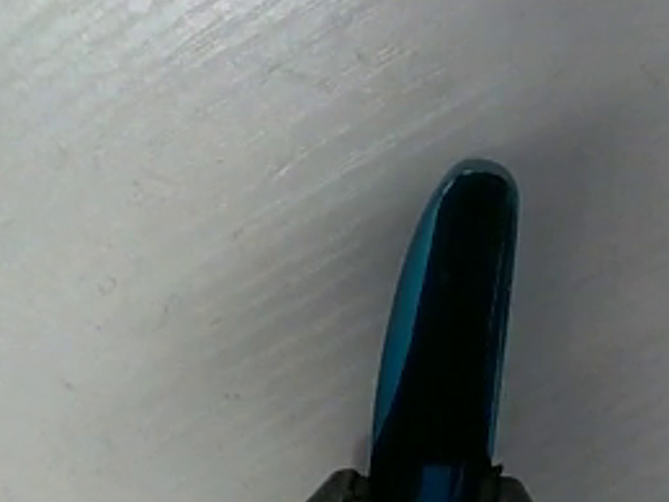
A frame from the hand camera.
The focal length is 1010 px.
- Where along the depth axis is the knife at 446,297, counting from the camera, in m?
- Approx. 0.135 m
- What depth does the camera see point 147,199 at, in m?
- Approx. 0.143 m
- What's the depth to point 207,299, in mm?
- Approx. 146 mm
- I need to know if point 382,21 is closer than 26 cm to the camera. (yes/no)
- Yes
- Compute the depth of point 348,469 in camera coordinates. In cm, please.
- Approx. 14.4 cm
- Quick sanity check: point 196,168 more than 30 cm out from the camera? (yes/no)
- No
